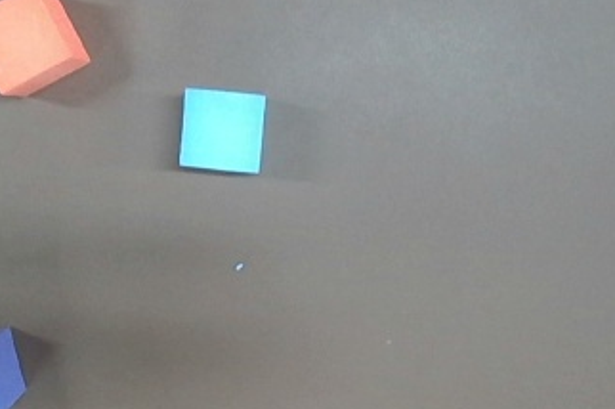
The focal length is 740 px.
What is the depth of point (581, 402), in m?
0.659
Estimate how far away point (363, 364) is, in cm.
64.8
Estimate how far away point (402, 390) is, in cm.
65.3
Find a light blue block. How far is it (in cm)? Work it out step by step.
Pixel: (224, 121)
Edge pixels: (181, 127), (263, 134)
Apparent size = sqrt((263 - 181)^2 + (134 - 127)^2) = 82 px
Actual size ≈ 6.2 cm
Distance = focal length * actual size / apparent size = 740 * 6.2 / 82 = 56.0 cm
